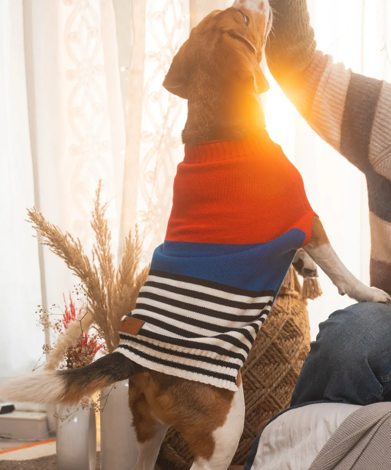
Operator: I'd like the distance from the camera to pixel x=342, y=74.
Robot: Approx. 47.0 in.
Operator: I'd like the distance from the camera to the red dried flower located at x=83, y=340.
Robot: Approx. 52.6 in.
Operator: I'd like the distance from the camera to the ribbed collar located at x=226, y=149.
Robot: Approx. 43.7 in.
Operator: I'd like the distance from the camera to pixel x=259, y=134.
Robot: Approx. 44.7 in.
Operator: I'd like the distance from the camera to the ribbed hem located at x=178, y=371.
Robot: Approx. 40.1 in.
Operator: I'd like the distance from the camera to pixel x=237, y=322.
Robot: Approx. 41.0 in.
